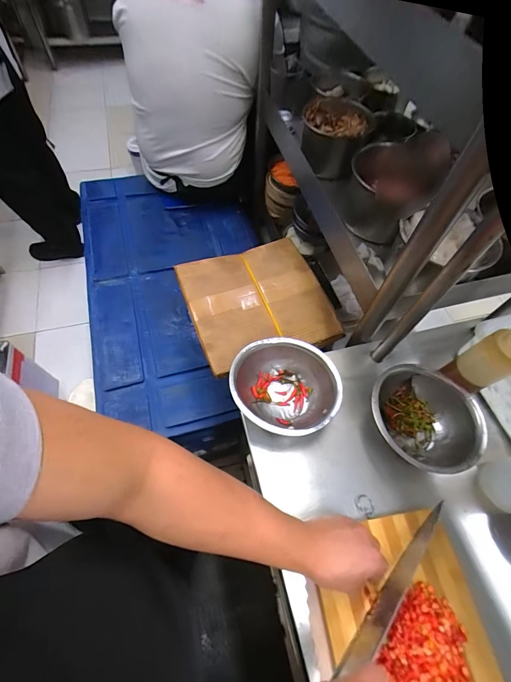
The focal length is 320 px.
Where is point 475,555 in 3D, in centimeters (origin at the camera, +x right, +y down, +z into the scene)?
(34.4, 33.5, 50.2)

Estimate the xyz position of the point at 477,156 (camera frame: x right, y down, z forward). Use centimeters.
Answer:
(22.6, -18.7, 32.7)

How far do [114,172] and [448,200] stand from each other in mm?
2264

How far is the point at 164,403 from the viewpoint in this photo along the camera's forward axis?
2.826ft

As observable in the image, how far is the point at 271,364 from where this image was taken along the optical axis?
0.59 meters

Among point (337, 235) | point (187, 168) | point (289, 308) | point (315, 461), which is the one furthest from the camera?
point (187, 168)

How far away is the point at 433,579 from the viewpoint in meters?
0.45

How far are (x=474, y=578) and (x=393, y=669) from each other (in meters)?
0.21

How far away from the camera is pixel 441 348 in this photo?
0.66 meters

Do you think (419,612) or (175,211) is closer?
(419,612)

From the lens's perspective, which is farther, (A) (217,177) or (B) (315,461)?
(A) (217,177)

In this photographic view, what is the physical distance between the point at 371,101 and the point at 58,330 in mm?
1594

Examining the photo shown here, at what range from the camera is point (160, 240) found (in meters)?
1.17

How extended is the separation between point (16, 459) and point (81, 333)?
5.315ft

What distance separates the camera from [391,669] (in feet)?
1.25

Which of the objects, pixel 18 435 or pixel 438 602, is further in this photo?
pixel 438 602

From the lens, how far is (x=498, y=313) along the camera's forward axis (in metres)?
0.59

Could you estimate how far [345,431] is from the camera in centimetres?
57.0

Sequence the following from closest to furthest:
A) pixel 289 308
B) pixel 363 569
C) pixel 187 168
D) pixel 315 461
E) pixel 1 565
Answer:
pixel 1 565 < pixel 363 569 < pixel 315 461 < pixel 289 308 < pixel 187 168

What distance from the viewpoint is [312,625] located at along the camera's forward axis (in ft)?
1.39

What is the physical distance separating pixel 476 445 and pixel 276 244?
56.6cm

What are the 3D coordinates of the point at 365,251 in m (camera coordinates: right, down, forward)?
(0.241, -0.197, 0.704)

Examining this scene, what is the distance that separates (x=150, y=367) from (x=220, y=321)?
347 millimetres
